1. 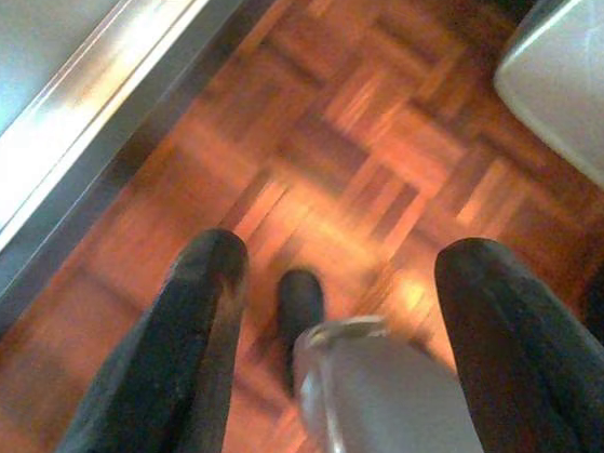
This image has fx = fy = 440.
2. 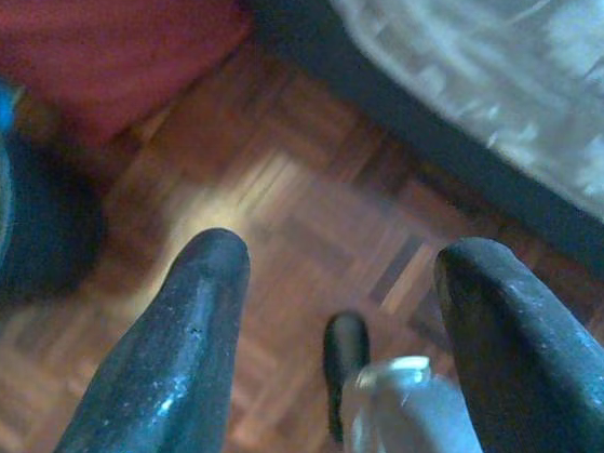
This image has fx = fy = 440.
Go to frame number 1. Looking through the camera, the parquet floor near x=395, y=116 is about 689 mm away.
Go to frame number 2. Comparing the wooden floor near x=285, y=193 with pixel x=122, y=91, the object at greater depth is the wooden floor near x=285, y=193.
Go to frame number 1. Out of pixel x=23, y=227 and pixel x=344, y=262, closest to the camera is pixel x=23, y=227.
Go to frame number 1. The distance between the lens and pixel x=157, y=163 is 637 mm.
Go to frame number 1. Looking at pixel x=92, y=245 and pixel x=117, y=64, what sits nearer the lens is pixel x=117, y=64.
